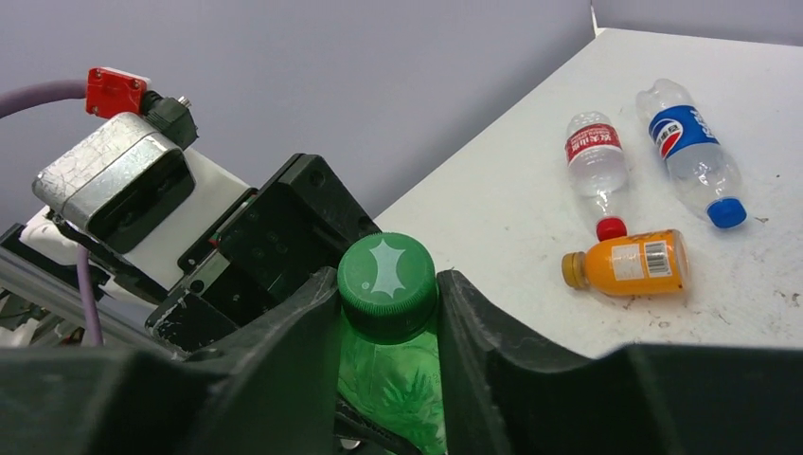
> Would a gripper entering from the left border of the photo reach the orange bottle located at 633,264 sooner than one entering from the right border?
no
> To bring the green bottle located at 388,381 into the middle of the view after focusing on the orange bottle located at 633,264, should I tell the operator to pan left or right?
left
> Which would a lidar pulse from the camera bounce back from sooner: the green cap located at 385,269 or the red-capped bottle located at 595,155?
the green cap
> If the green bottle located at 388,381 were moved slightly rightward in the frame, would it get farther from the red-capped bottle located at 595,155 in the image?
no
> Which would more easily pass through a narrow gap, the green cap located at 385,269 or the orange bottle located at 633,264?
the green cap
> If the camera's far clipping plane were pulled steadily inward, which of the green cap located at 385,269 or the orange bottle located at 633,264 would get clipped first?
the orange bottle
